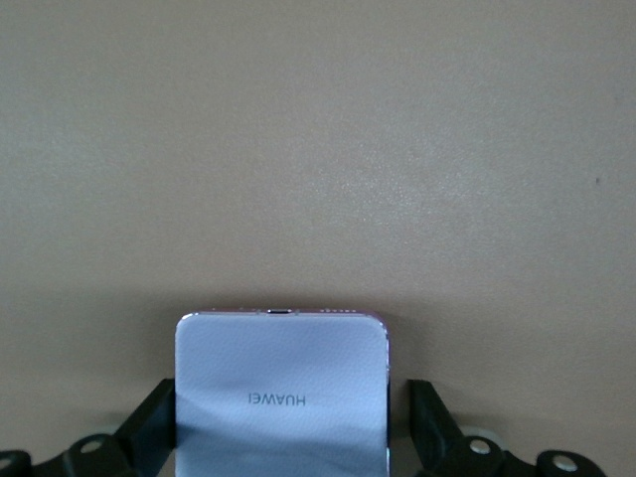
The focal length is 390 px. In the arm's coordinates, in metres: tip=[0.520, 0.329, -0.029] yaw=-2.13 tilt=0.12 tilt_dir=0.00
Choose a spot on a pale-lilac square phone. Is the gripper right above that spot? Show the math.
Pale-lilac square phone: pixel (280, 397)
Spot straight below the gripper: (296, 388)
Error right in the picture ≈ -0.001 m
Error up in the picture ≈ 0.011 m (as if seen from straight overhead; perspective puts the point's pixel below the landing spot)
Picture right, in the arm's axes = (cos(yaw), sin(yaw)) = (cos(-2.13), sin(-2.13)) = (-0.531, -0.848)
Picture up, in the arm's axes = (-sin(yaw), cos(yaw)) = (0.848, -0.531)
Move = error right · picture right + error up · picture up = -0.001 · (-0.531, -0.848) + 0.011 · (0.848, -0.531) = (0.010, -0.005) m
Target = tip + move = (0.520, 0.329) + (0.010, -0.005) = (0.530, 0.324) m
Length of the move = √(0.010² + (-0.005)²) = 0.011 m
Lined up (within 0.02 m)? 0.011 < 0.02, so yes
